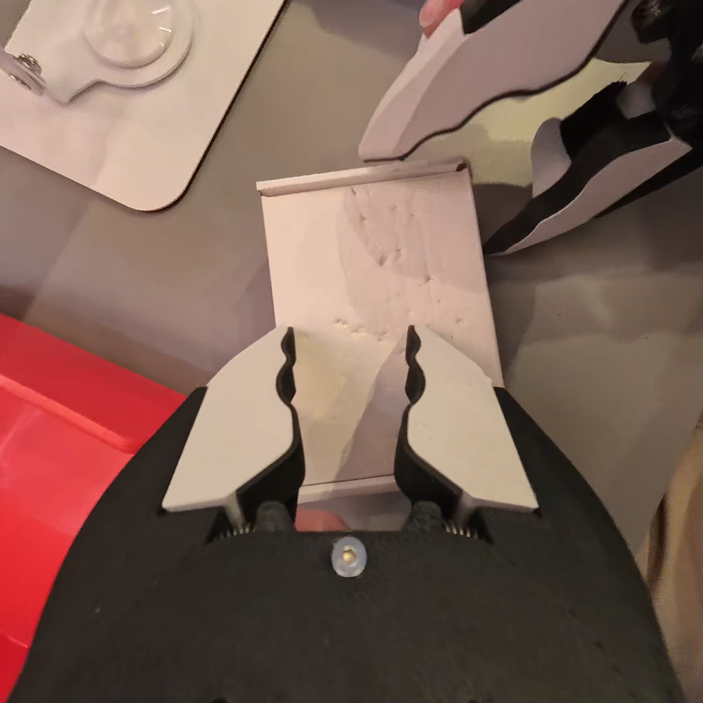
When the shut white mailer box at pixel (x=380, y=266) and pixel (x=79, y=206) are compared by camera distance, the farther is pixel (x=79, y=206).
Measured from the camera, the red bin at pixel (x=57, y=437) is 197 millimeters away.
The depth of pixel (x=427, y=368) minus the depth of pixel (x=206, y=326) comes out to -104 millimeters.
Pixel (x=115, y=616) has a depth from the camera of 45 millimeters.
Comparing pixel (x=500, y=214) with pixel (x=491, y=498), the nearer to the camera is pixel (x=491, y=498).
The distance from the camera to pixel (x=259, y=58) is 211 millimeters.
